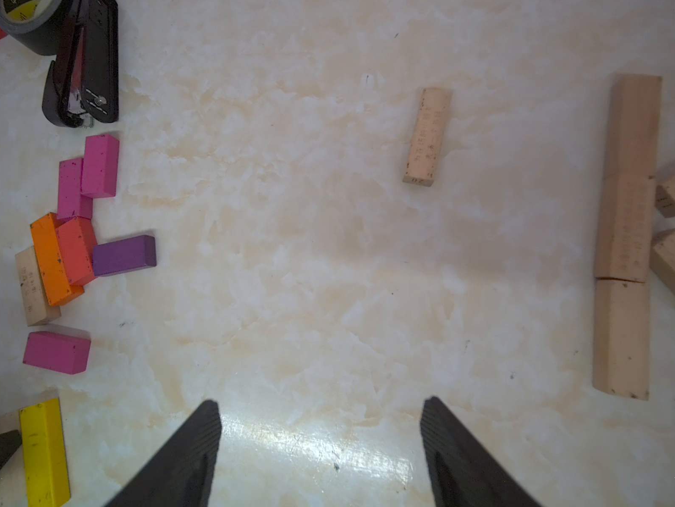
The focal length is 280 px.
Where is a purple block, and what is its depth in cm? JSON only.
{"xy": [125, 255], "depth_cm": 27.9}
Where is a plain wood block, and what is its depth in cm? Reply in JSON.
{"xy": [621, 356], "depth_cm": 20.1}
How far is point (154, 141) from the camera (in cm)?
30.6
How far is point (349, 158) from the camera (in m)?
0.267
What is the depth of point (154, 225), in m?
0.294
